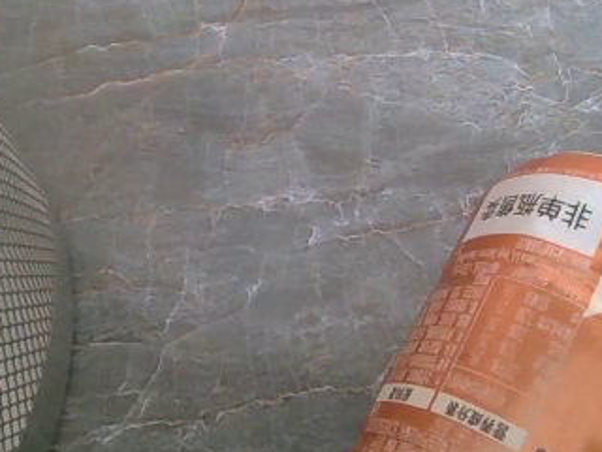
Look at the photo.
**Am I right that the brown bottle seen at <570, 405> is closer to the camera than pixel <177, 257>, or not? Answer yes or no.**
Yes

